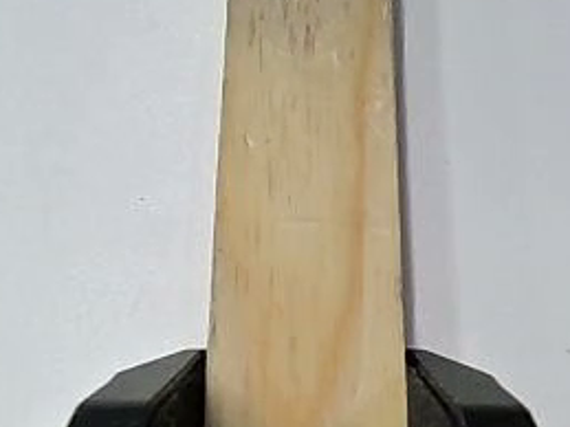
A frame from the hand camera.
<question>For pixel (359, 205) and pixel (141, 111), which is farther from the camera?
A: pixel (359, 205) B: pixel (141, 111)</question>
<answer>B: pixel (141, 111)</answer>
<question>In this picture, how far from the camera is the short crossbar at (307, 115)?
A: 0.23 m B: 0.49 m C: 0.11 m</question>
<answer>C: 0.11 m</answer>
<question>Determine whether pixel (368, 245) or pixel (258, 25) is closer to the camera.
A: pixel (368, 245) B: pixel (258, 25)</question>
<answer>A: pixel (368, 245)</answer>
<question>From the camera, how far is pixel (291, 265)?
A: 0.10 m B: 0.14 m</question>
<answer>A: 0.10 m</answer>
<question>From where this photo was taken, how far away is pixel (69, 221)?
A: 0.08 m B: 0.12 m</question>
<answer>B: 0.12 m</answer>
